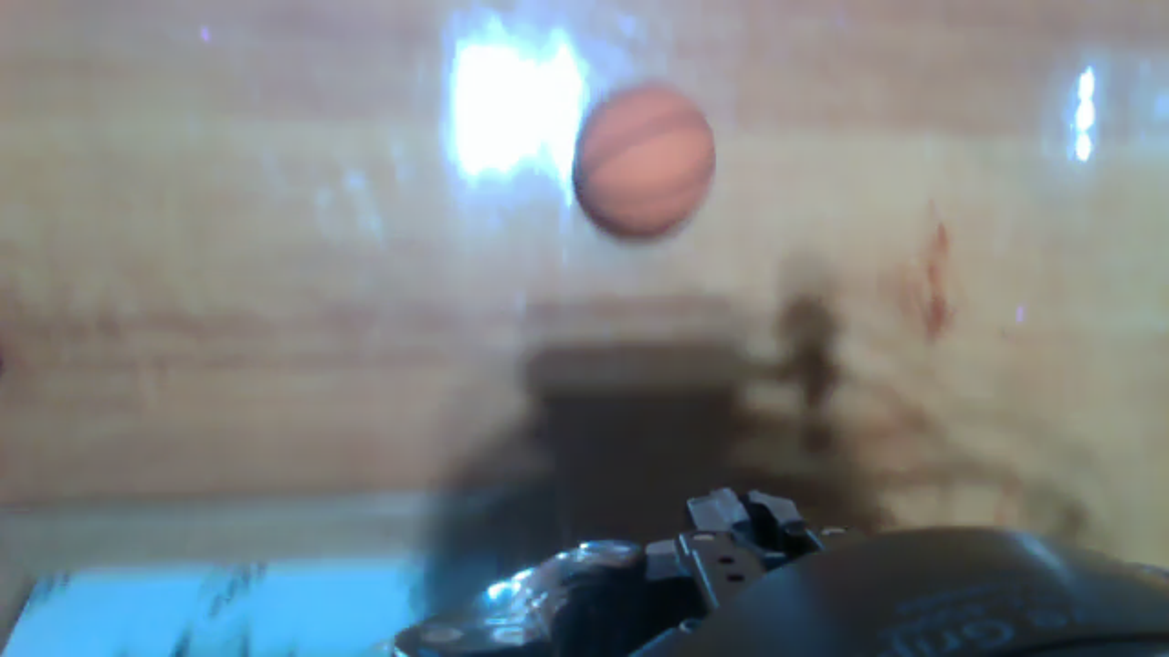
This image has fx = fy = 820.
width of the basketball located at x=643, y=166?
Just about 5.7 centimeters.
